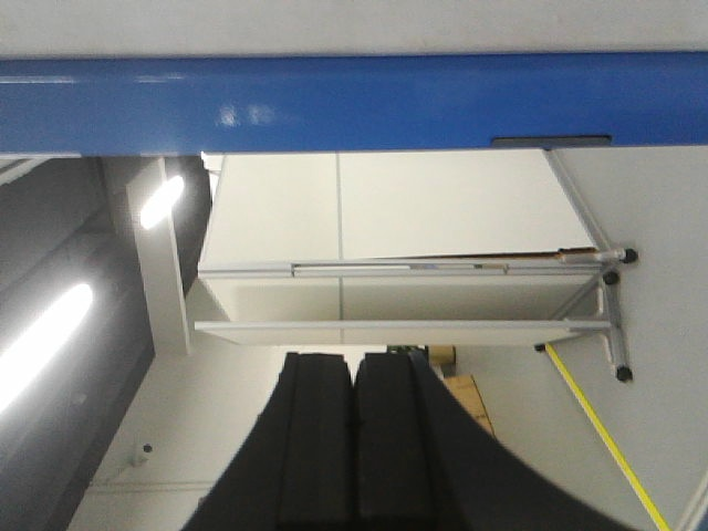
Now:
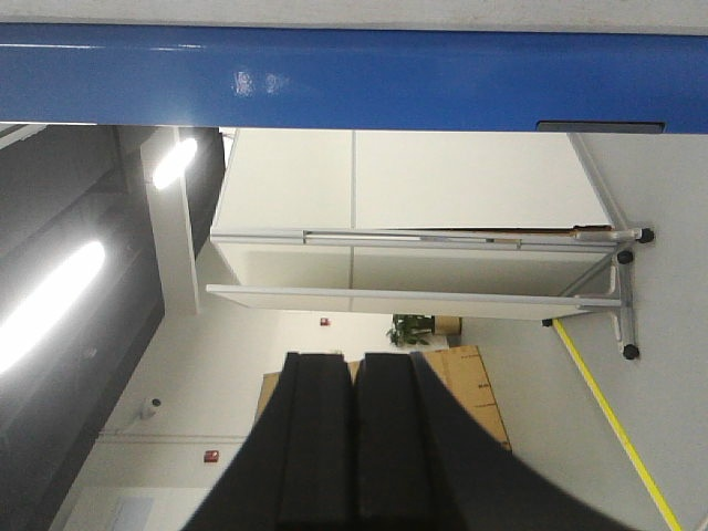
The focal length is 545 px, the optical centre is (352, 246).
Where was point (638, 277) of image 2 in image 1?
[625, 297]
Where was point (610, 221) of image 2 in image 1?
[593, 243]
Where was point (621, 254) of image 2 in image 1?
[606, 276]
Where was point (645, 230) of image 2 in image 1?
[628, 251]
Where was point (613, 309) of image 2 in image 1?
[603, 331]
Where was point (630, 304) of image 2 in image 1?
[619, 325]
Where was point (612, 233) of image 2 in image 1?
[596, 255]
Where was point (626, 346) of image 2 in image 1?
[619, 369]
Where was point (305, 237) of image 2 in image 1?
[294, 270]
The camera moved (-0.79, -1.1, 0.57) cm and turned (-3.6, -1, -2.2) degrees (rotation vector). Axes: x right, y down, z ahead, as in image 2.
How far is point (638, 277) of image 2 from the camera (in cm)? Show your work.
Match in image 1: (625, 297)
Lens distortion: small
Corrected for the turn = (625, 297) rotated by (3.6, 1, 2.2) degrees = (634, 274)
Parallax in x = 634 - 638 = -4 px, too small to triangulate
Depth by eye ≈ 206.3 cm
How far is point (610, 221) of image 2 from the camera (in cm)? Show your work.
Match in image 1: (593, 243)
Lens distortion: small
Corrected for the turn = (593, 243) rotated by (3.6, 1, 2.2) degrees = (606, 218)
Parallax in x = 606 - 610 = -4 px, too small to triangulate
Depth by eye ≈ 214.4 cm
